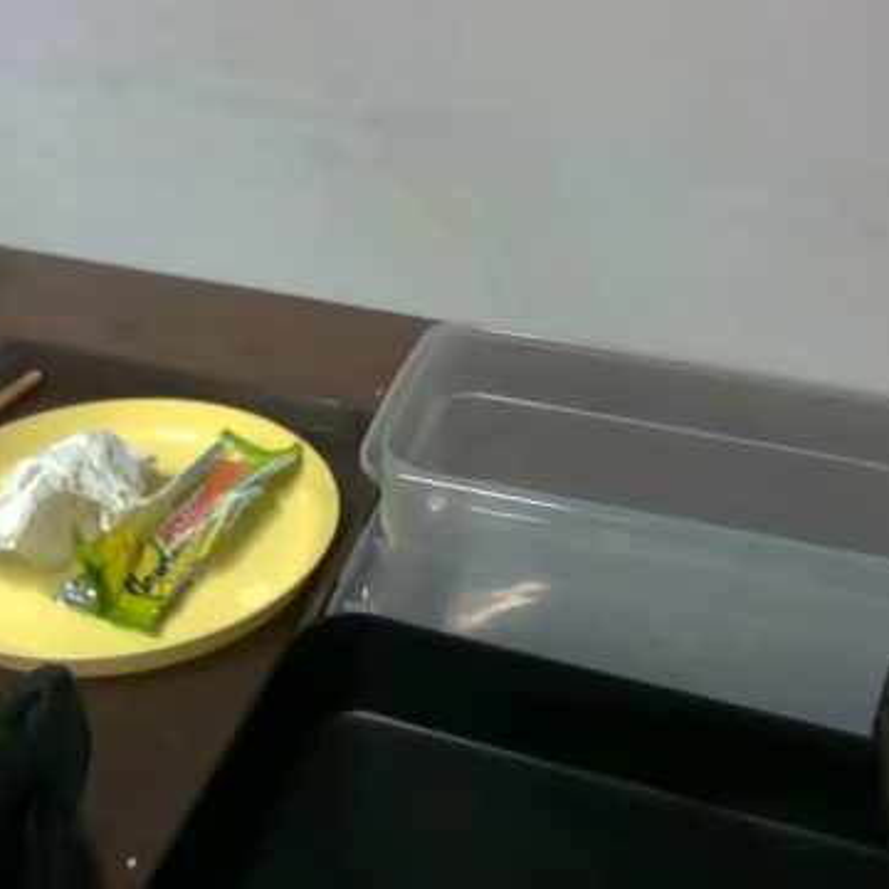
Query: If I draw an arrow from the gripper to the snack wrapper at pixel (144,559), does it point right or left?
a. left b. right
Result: a
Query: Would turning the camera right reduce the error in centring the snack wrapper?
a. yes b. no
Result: b
